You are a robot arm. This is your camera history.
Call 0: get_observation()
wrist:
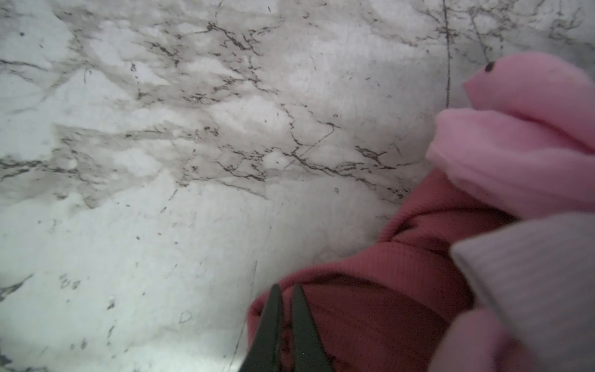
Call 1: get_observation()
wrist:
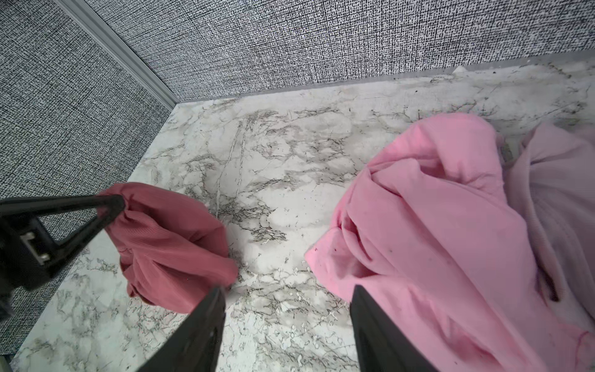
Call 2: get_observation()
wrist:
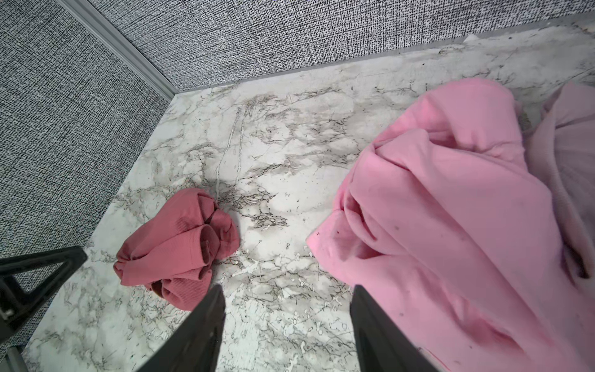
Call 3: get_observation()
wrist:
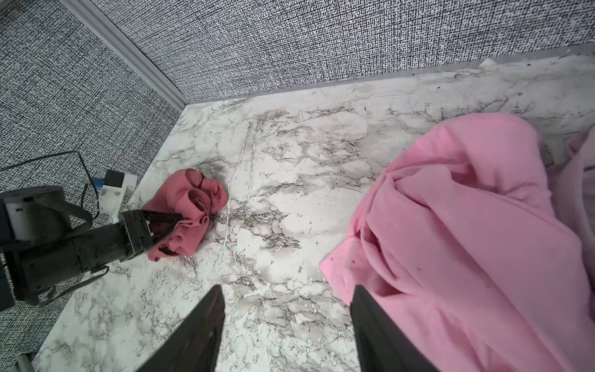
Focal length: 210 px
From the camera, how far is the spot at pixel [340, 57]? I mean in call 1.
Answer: 43.5 centimetres from the camera.
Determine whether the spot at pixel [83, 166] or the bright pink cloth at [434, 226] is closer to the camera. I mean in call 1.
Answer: The bright pink cloth at [434, 226].
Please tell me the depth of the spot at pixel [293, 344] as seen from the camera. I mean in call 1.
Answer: Close to 25.9 centimetres.
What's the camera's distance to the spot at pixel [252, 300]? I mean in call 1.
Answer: I'd estimate 30.5 centimetres.
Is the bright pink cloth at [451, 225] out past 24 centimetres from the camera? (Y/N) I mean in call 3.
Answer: N
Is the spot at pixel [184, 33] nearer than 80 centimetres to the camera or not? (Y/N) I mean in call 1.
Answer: Y
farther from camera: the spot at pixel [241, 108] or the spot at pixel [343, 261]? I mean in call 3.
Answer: The spot at pixel [241, 108], by depth.
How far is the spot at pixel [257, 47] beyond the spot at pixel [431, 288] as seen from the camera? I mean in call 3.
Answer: About 31.6 centimetres.
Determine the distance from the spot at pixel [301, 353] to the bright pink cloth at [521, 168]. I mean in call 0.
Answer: I get 8.0 centimetres.
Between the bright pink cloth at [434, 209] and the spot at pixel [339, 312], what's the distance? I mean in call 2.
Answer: Around 15.5 centimetres, point to point.
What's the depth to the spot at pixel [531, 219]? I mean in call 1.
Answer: Somewhere near 17.9 centimetres.
